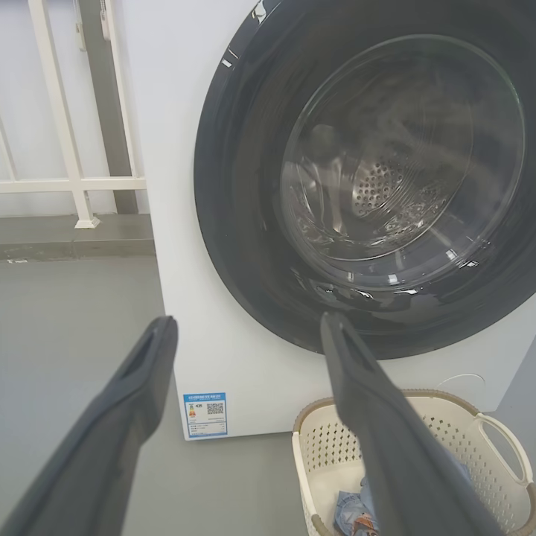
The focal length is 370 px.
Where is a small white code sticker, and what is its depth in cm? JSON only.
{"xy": [205, 406], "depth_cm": 56.0}
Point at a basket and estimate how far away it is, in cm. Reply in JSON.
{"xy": [327, 455], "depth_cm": 57.5}
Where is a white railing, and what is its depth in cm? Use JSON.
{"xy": [76, 183], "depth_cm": 104.3}
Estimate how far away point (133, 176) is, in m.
1.045
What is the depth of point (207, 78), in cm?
34.9
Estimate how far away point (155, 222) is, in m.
0.412
